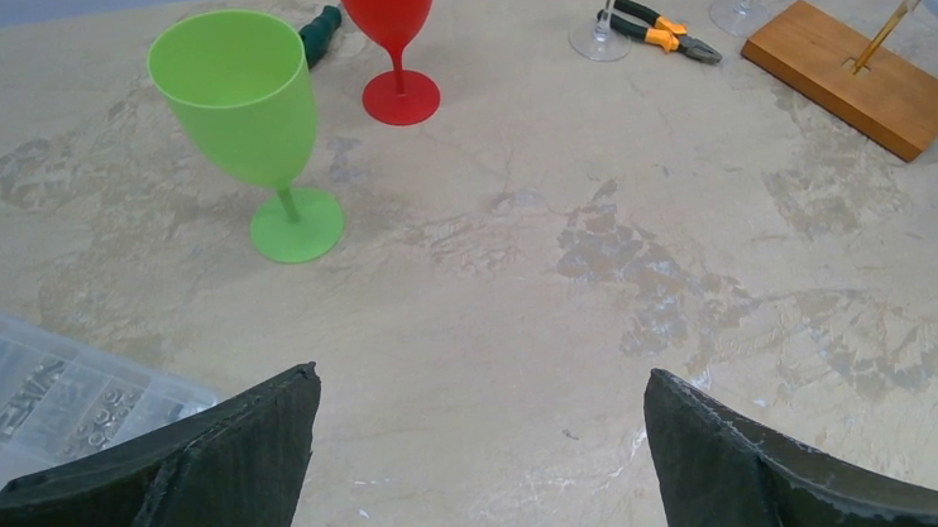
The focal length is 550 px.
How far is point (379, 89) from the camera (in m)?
0.527
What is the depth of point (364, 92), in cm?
52.4
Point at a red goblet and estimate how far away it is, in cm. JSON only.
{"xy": [403, 12], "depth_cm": 41.4}
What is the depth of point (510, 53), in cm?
57.4
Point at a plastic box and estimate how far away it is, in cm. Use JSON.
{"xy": [62, 398], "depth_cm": 32.7}
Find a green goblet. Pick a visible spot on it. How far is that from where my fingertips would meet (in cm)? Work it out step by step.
Where the fingertips would meet: at (482, 378), depth ~ 14.8 cm
Green goblet: at (229, 72), depth ~ 34.5 cm
Forward = object depth - fingertip depth = 34.5 - 14.8 = 19.7 cm
Right of the fingertips ~ -17.3 cm
Down from the fingertips ~ -16.3 cm
Distance = sqrt(forward**2 + right**2 + down**2) = sqrt(19.7**2 + (-17.3)**2 + (-16.3)**2) = 30.9 cm
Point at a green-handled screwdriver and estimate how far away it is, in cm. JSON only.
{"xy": [319, 32], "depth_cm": 53.3}
